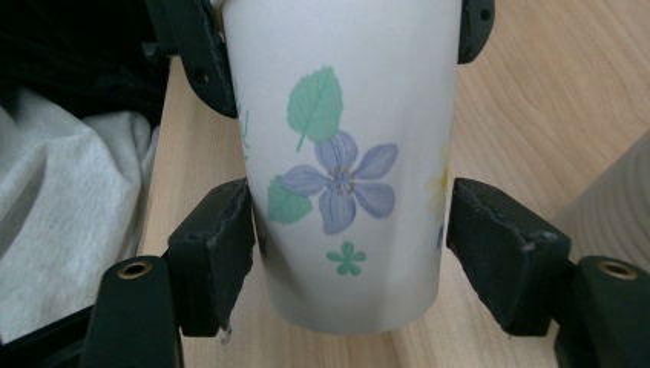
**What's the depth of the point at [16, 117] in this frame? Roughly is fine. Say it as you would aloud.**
twenty-four centimetres

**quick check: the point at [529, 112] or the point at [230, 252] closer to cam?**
the point at [230, 252]

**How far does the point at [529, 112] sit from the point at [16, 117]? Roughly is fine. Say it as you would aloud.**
thirty-five centimetres

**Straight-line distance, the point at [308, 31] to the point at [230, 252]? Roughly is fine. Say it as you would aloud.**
five centimetres

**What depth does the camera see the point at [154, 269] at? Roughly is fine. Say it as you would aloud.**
six centimetres

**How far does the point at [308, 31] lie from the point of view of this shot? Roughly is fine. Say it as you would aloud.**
seven centimetres

